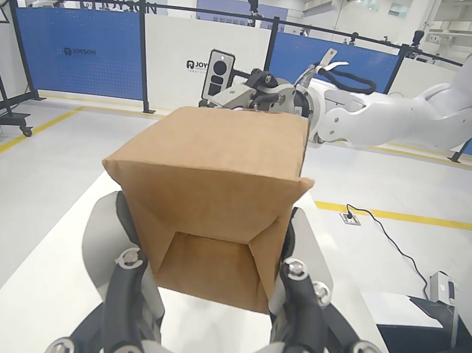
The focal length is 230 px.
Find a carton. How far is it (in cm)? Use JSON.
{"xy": [213, 170], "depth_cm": 8.3}
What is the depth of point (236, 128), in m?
0.11
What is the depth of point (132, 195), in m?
0.10
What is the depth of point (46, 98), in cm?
300.4
